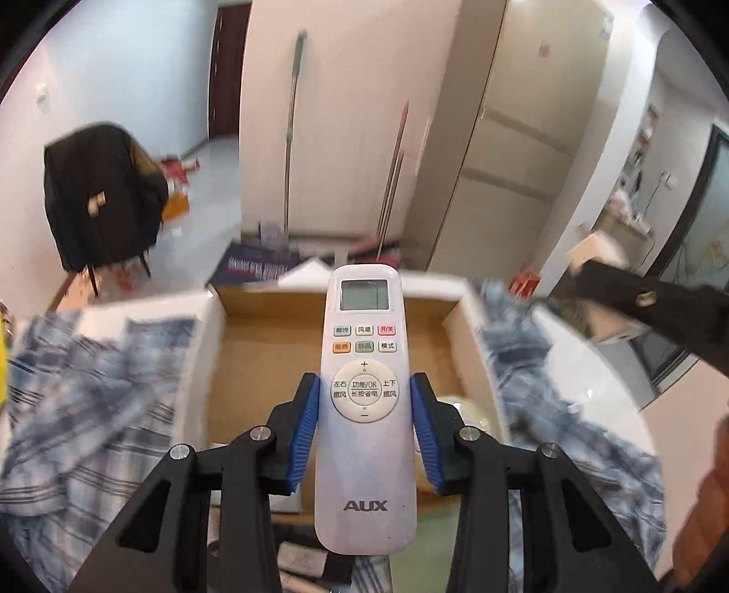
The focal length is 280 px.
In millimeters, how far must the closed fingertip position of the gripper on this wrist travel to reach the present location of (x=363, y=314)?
32

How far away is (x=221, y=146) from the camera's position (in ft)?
9.40

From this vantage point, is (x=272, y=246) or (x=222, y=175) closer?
(x=272, y=246)

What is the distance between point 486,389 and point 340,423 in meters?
0.16

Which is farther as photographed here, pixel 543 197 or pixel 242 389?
pixel 543 197

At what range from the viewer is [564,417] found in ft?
0.72

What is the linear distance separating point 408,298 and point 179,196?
6.747ft

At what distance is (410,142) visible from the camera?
4.058 feet

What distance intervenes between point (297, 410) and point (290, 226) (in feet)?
5.13

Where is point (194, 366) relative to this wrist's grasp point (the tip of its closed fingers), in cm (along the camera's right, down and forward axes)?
(-12.8, 1.0, 5.0)

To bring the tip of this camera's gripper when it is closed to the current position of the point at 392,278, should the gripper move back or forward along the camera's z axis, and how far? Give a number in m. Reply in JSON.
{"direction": "forward", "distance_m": 0.022}

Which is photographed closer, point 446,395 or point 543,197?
point 446,395

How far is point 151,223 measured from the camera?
952 mm

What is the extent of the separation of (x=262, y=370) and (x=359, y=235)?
1.47m

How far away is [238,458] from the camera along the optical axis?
0.206ft

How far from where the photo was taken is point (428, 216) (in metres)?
1.25

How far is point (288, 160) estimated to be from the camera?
1226 mm

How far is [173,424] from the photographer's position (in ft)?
0.60

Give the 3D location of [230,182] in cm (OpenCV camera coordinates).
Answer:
(-120.0, -111.9, 212.3)

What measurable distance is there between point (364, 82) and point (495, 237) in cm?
95.3

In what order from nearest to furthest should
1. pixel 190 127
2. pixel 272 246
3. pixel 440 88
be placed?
pixel 440 88
pixel 272 246
pixel 190 127

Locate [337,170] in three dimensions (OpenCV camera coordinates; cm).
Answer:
(-13.8, -70.4, 131.0)

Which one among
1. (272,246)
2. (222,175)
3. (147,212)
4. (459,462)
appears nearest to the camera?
(459,462)

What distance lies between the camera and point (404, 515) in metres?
0.08

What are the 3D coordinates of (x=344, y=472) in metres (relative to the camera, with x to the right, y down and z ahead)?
(-0.008, 0.064, 0.096)

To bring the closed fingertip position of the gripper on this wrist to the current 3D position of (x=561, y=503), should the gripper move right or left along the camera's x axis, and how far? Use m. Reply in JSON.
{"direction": "right", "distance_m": 0.048}

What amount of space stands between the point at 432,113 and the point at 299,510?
152.5 cm
